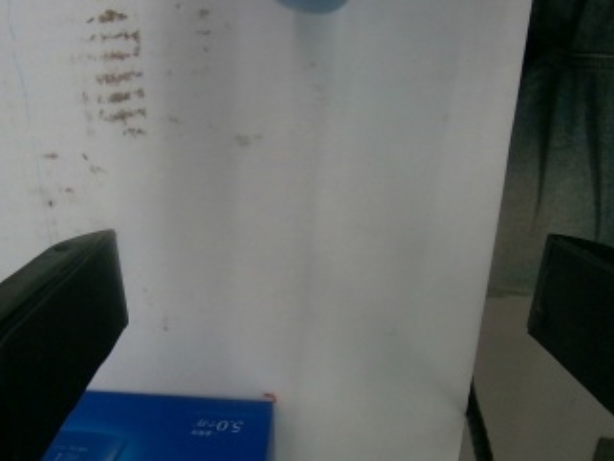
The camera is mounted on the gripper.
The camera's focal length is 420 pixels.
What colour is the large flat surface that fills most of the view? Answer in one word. White
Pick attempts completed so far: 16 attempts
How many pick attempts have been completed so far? 16 attempts
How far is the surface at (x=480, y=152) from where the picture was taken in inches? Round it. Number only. 10
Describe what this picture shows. Two dark gripper jaws frame a stained white surface with a blue box at the bottom left, a rounded blue object at the top edge, and what looks like denim cloth on the right.
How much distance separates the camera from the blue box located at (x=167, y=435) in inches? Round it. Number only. 11
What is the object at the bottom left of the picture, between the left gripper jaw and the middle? A box with pale printing
